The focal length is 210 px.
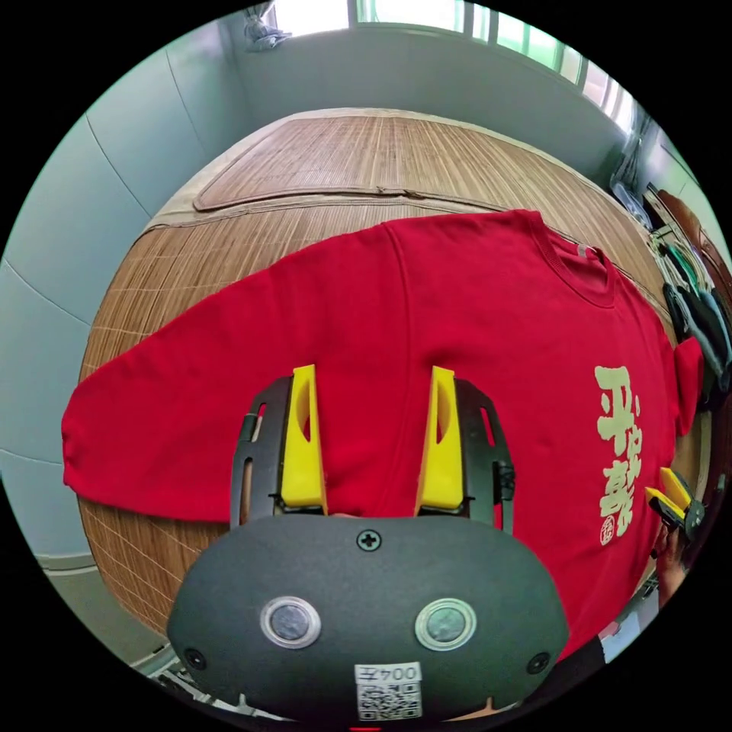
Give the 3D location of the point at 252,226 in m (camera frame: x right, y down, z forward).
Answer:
(-0.147, -0.186, 0.209)

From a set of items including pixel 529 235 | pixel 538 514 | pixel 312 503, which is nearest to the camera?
pixel 312 503

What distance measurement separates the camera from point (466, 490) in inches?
2.48

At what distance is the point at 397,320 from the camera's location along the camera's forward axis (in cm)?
16.0

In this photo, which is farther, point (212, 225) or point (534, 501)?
point (212, 225)

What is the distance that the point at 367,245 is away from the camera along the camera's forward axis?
0.182 m

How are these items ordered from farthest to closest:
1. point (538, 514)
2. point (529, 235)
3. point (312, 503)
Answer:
point (529, 235) → point (538, 514) → point (312, 503)

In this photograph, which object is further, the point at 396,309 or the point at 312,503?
the point at 396,309

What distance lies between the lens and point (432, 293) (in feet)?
0.551

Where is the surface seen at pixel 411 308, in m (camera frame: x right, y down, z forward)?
(0.033, -0.051, 0.162)

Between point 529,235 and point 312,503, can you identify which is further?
point 529,235

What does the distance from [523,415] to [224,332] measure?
258 mm

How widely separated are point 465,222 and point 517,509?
276 millimetres

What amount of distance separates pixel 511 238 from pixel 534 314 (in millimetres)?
103

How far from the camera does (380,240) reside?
18.2 centimetres

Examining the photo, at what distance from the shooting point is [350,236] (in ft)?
0.609

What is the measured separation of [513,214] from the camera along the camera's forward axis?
0.610ft

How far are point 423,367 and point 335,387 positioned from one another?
0.064m

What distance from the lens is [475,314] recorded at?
0.164 metres

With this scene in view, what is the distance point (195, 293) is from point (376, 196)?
248 mm

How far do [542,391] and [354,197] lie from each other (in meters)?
0.300

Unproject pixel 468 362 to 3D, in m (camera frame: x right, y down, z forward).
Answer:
(0.076, -0.009, 0.154)

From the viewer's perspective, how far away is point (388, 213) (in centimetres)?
20.9
